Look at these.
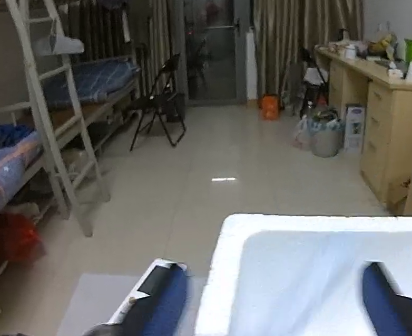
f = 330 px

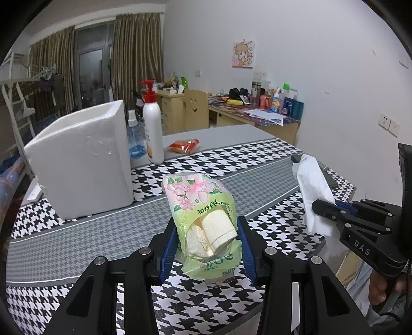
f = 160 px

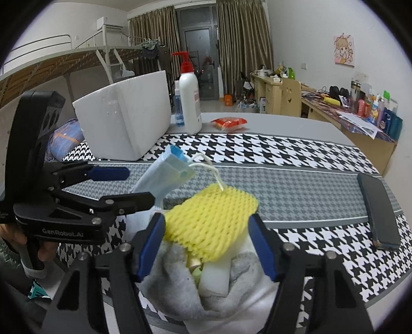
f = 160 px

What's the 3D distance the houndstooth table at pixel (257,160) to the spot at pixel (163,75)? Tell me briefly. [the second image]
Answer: Estimated: 3.68m.
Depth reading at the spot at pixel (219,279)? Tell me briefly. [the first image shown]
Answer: About 0.18m.
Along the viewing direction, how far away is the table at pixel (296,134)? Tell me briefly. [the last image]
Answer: I'd estimate 0.34m.
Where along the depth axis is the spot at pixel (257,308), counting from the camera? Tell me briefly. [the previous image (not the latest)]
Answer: Somewhere near 0.13m.
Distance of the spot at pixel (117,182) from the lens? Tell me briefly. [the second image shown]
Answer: About 0.22m from the camera.
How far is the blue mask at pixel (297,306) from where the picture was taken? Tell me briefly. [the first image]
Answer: I'd say 0.24m.
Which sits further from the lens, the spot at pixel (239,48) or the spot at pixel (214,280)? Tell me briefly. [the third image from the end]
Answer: It would be the spot at pixel (239,48).
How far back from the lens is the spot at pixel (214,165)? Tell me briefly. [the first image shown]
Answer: It's roughly 2.42m from the lens.
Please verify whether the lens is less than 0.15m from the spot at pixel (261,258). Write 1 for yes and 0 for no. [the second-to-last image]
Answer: 1
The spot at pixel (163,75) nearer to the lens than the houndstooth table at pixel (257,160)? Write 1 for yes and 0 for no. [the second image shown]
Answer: 0
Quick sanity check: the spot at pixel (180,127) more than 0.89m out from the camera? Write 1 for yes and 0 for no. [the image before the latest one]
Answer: 1
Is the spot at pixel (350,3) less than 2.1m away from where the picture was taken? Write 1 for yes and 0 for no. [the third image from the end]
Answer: 0
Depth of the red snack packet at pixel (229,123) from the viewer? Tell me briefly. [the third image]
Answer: Roughly 0.35m.
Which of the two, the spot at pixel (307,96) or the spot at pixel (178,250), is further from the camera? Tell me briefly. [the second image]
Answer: The spot at pixel (307,96) is farther.
